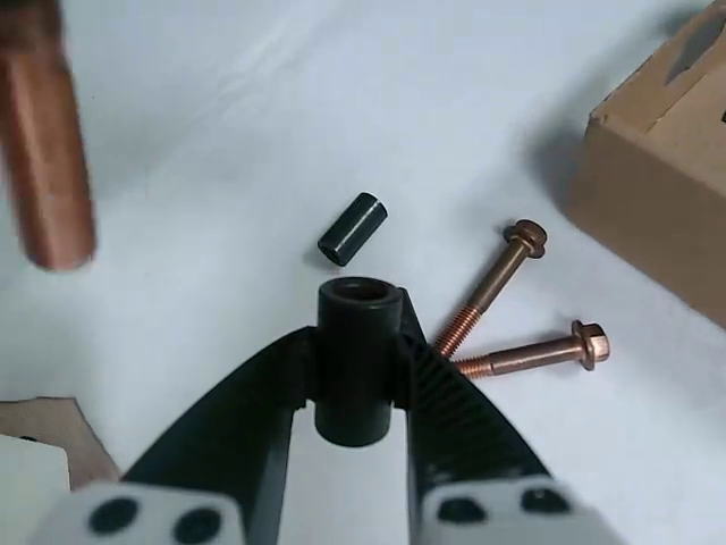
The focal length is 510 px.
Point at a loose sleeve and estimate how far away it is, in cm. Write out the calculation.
Location: (353, 227)
Edge pixels: (327, 258), (378, 199)
Size in the image = √((378 − 327)² + (258 − 199)²) = 78 px
Physical size ≈ 3.8 cm
Distance from the camera = focal length × physical size ÷ size in the image = 510 × 3.8 ÷ 78 = 24.8 cm
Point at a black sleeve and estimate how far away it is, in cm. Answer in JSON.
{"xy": [360, 310], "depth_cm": 11.9}
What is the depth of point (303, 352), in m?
0.123
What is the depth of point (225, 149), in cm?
29.0
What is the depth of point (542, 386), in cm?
21.0
